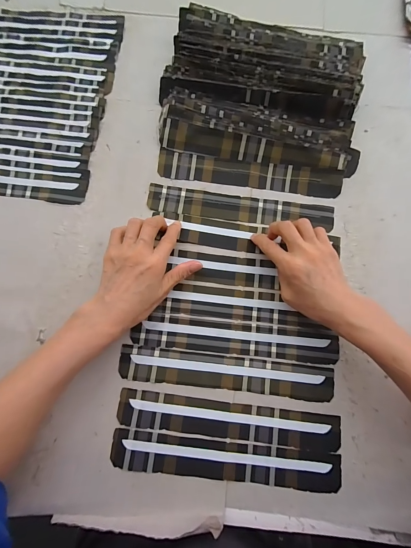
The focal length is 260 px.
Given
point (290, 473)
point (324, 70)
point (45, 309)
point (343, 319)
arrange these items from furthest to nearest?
1. point (324, 70)
2. point (45, 309)
3. point (290, 473)
4. point (343, 319)

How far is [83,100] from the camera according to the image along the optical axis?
15.78 inches

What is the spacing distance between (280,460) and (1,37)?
29.28 inches

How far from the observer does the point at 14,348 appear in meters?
0.33

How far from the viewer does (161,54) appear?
1.380 ft

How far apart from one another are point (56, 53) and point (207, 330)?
49.4cm

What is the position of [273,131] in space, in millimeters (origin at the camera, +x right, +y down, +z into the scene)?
(98, -206, 376)

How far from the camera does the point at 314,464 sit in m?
0.31

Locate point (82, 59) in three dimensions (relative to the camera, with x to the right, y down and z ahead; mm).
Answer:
(-194, -340, 413)

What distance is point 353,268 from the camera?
1.167ft

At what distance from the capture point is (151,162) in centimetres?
38.4

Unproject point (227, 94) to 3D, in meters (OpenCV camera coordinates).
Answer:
(0.032, -0.266, 0.385)

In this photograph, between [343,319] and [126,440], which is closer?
[343,319]

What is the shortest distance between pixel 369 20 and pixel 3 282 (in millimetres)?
695

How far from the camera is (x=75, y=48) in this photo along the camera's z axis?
0.42m

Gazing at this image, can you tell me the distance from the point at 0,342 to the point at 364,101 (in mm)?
622

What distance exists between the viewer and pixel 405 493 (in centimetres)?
30.3

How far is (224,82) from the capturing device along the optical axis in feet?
1.24

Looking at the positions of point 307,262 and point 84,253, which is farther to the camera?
point 84,253

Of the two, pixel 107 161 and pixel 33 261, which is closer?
pixel 33 261

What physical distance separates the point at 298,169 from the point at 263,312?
211mm

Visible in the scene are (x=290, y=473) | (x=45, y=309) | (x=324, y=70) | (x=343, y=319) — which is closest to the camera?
(x=343, y=319)

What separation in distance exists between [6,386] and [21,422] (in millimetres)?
36
